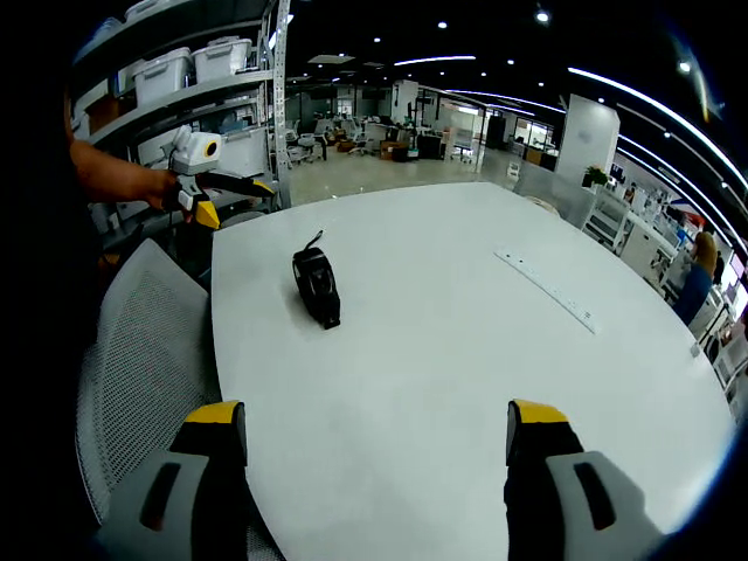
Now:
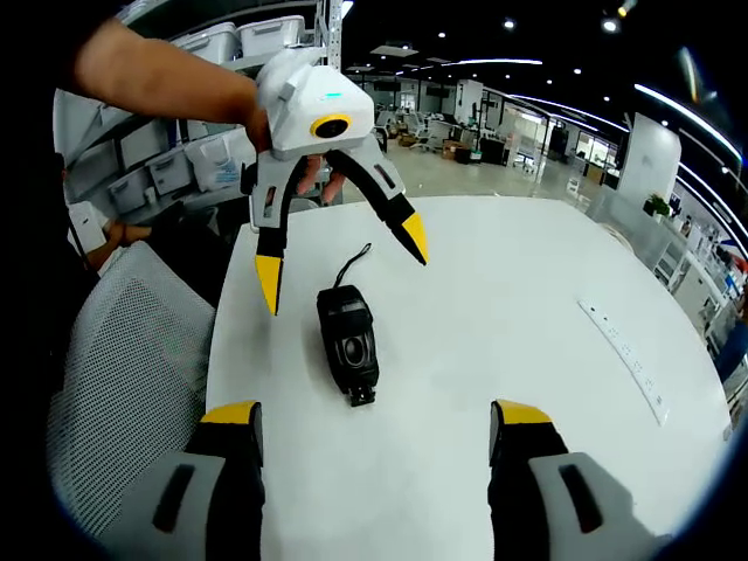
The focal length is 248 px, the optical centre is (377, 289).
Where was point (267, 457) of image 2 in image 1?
[268, 376]
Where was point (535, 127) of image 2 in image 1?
[472, 119]
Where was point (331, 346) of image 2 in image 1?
[306, 283]
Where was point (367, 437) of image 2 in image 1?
[339, 347]
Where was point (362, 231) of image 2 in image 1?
[316, 224]
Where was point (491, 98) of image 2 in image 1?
[427, 95]
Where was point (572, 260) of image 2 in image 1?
[490, 225]
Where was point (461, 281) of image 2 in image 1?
[393, 247]
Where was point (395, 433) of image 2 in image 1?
[358, 341]
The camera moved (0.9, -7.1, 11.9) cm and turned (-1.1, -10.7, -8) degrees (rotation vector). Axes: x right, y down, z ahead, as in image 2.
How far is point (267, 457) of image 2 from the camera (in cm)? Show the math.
In image 1: (268, 376)
Lens distortion: too large to triangulate
Estimated depth ≈ 17.6 cm
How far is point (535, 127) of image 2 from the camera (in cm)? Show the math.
In image 1: (472, 119)
Lens distortion: too large to triangulate
Estimated depth ≈ 373.5 cm
